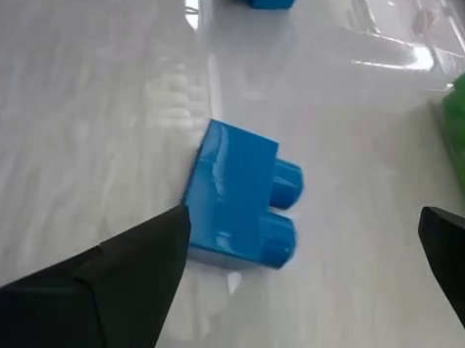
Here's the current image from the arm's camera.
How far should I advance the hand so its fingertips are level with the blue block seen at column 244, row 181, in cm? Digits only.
4.5
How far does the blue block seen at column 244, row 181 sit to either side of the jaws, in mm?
left: 25
